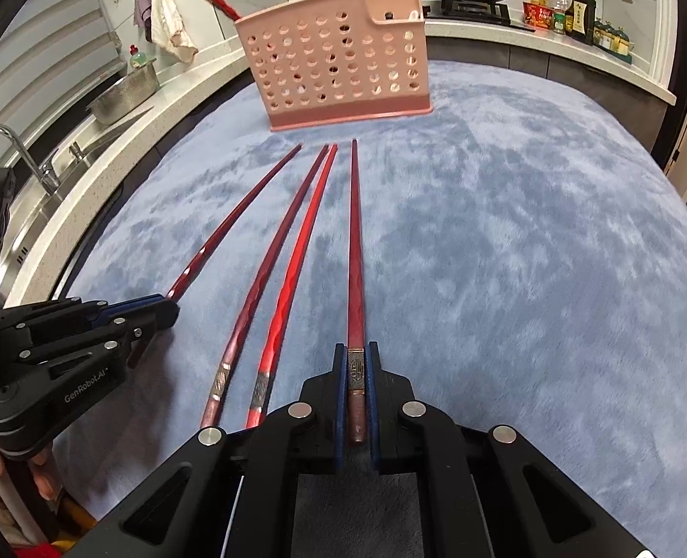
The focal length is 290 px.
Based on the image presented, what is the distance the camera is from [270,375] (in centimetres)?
13.5

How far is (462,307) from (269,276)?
11.1 cm

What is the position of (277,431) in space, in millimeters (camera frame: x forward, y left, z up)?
(65, 17, -38)

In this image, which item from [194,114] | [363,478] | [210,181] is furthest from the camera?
[194,114]

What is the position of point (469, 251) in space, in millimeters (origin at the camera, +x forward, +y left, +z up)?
(152, -70, 16)

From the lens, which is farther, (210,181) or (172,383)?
(210,181)

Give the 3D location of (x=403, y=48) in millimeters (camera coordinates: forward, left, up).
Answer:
(204, -52, 215)

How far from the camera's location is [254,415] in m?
0.123

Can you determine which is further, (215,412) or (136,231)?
(136,231)

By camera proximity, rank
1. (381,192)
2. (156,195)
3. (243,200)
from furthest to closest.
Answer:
(156,195), (243,200), (381,192)

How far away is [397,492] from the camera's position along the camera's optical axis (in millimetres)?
95

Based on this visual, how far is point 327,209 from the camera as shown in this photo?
196mm

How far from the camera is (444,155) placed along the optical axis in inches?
7.99

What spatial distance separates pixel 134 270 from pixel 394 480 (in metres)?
0.246

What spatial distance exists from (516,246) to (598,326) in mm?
68

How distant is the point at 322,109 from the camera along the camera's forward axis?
0.879 ft

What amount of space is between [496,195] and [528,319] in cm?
9.2

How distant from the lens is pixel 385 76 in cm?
23.0

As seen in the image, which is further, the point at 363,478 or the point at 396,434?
the point at 363,478

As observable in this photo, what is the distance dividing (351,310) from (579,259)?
0.457 feet

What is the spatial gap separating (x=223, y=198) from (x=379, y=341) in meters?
0.186

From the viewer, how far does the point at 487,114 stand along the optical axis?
23.3 centimetres

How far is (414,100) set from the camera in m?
0.250
